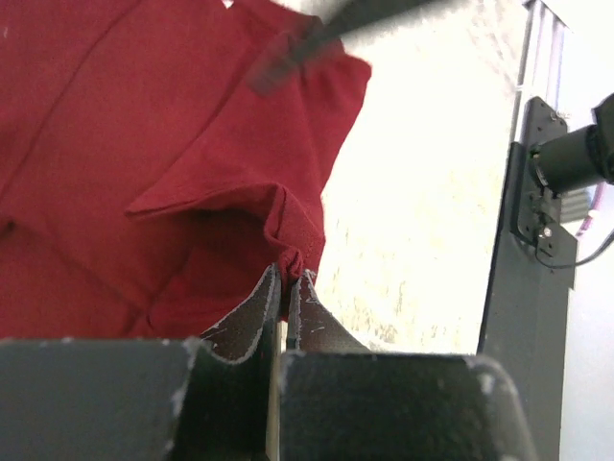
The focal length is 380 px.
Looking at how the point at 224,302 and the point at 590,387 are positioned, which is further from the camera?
the point at 590,387

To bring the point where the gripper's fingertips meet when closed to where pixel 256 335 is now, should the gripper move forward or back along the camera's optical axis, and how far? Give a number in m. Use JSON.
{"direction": "back", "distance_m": 0.068}

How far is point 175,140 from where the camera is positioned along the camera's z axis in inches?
9.69

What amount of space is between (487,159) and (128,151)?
1.166 feet

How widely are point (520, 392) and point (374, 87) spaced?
315mm

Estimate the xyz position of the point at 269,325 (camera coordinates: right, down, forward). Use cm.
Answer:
(-0.9, 2.2, 8.9)

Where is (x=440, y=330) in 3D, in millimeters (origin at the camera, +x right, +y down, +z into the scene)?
(117, 85, 323)

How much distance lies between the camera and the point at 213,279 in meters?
0.225

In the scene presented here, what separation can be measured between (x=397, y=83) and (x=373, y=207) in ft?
0.452

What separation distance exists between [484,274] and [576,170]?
15.4 cm

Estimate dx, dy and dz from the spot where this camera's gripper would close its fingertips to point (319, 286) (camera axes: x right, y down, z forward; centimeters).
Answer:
(1.6, 2.2, 12.9)

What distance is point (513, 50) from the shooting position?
0.483 meters

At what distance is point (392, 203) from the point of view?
329 mm

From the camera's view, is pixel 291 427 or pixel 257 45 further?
pixel 257 45

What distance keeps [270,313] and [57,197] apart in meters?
0.170

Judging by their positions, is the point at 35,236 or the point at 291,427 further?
the point at 35,236

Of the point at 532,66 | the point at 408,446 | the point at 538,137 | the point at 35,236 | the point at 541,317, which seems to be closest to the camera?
the point at 408,446

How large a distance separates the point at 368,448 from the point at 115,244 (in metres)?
0.218

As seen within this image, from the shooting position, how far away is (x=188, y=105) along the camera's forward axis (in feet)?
0.836

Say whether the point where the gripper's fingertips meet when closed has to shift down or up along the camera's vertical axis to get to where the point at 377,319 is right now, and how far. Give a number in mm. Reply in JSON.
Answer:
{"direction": "down", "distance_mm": 50}

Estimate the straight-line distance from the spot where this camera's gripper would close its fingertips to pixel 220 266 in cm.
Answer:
9.1

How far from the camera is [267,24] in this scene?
0.298 m

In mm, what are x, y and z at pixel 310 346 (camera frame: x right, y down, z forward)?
(1, 23, 77)

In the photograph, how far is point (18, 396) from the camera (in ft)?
0.101

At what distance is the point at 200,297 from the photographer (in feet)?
0.727

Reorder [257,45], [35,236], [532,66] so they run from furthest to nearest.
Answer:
[532,66] > [257,45] > [35,236]

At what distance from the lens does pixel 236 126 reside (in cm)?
26.1
